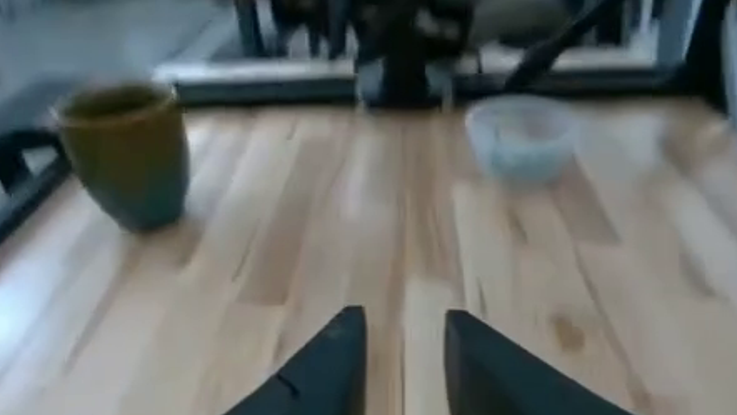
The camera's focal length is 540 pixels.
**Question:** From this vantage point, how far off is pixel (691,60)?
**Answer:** 65.4 cm.

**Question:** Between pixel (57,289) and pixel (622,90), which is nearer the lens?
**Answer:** Pixel (57,289).

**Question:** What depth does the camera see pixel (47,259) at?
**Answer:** 46.8 cm.

